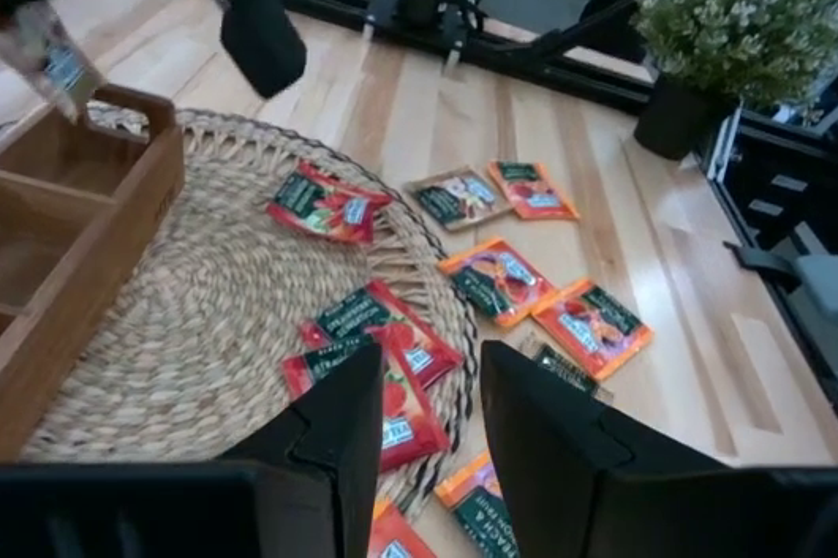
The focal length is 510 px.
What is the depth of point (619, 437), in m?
0.065
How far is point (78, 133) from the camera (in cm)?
29.6
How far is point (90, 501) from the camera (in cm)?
3.4
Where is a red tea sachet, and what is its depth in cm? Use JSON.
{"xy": [324, 207], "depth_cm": 36.4}
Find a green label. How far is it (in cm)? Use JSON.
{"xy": [475, 283], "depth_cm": 35.7}
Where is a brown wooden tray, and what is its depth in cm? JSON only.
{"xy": [11, 255], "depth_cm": 26.7}
